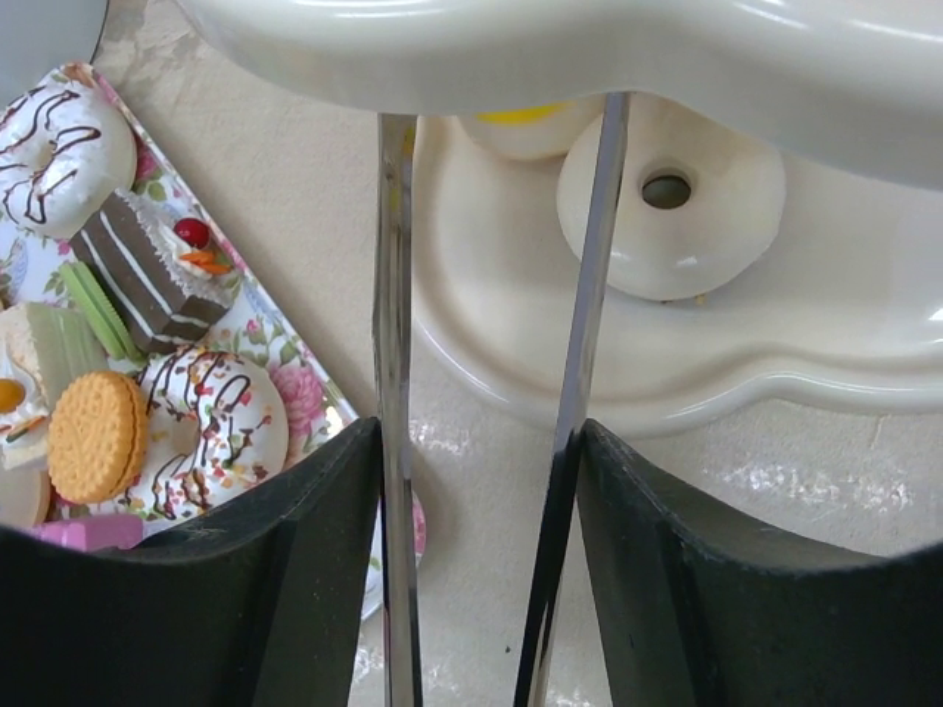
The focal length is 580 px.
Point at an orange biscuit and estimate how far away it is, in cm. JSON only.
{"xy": [99, 416], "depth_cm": 20.4}
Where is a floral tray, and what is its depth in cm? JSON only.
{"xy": [254, 330], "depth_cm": 24.3}
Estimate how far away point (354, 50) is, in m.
0.07
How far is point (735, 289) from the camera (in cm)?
19.2
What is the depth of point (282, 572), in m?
0.08
